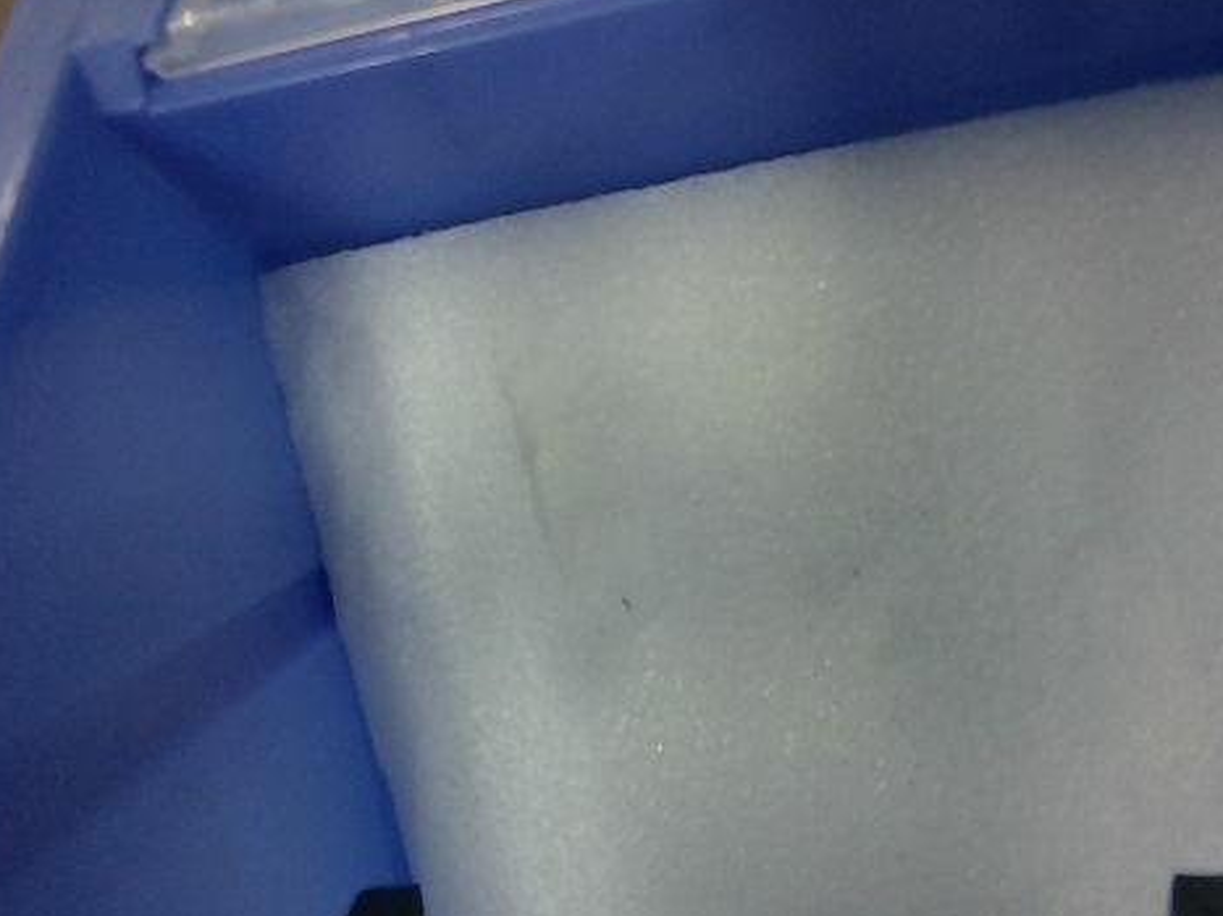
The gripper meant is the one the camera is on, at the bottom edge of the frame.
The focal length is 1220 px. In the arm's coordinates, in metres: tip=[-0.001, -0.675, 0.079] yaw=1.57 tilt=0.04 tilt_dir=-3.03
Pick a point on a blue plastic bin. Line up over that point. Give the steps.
Blue plastic bin: pixel (116, 817)
Spot straight below the gripper: (766, 775)
Offset right in the picture ≈ -0.081 m
Offset up in the picture ≈ 0.020 m (as if seen from straight overhead; perspective puts the point's pixel below the landing spot)
Picture right, in the arm's axes = (cos(yaw), sin(yaw)) = (cos(1.57), sin(1.57)) = (0.001, 1.000)
Picture up, in the arm's axes = (-sin(yaw), cos(yaw)) = (-1.000, 0.001)
Move = offset right · picture right + offset up · picture up = -0.081 · (0.001, 1.000) + 0.020 · (-1.000, 0.001) = (-0.020, -0.081) m
New position = tip + move = (-0.001, -0.675) + (-0.020, -0.081) = (-0.021, -0.756) m
Distance to move = √((-0.020)² + (-0.081)²) = 0.083 m
Lined up before moving (within 0.02 m)? 0.083 ≥ 0.02, so no
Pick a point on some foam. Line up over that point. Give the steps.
Foam: pixel (833, 534)
Spot straight below the gripper: (766, 775)
Offset right in the picture ≈ 0.013 m
Offset up in the picture ≈ 0.043 m
Picture right, in the arm's axes = (cos(yaw), sin(yaw)) = (cos(1.57), sin(1.57)) = (0.001, 1.000)
Picture up, in the arm's axes = (-sin(yaw), cos(yaw)) = (-1.000, 0.001)
Move = offset right · picture right + offset up · picture up = 0.013 · (0.001, 1.000) + 0.043 · (-1.000, 0.001) = (-0.043, 0.013) m
New position = tip + move = (-0.001, -0.675) + (-0.043, 0.013) = (-0.044, -0.662) m
Distance to move = √((-0.043)² + 0.013²) = 0.045 m
Lined up before moving (within 0.02 m)? 0.045 ≥ 0.02, so no
